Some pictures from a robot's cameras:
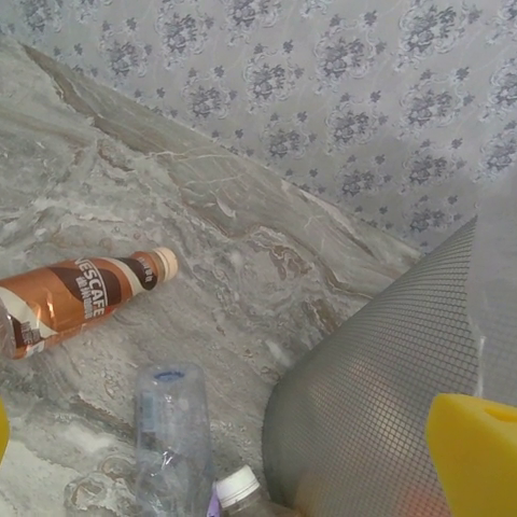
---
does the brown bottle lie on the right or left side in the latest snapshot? left
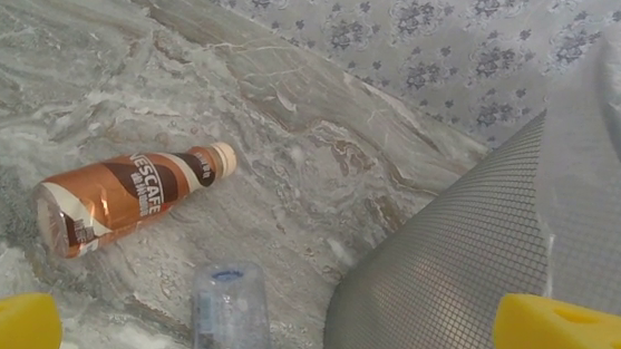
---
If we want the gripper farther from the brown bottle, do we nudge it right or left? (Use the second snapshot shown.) right
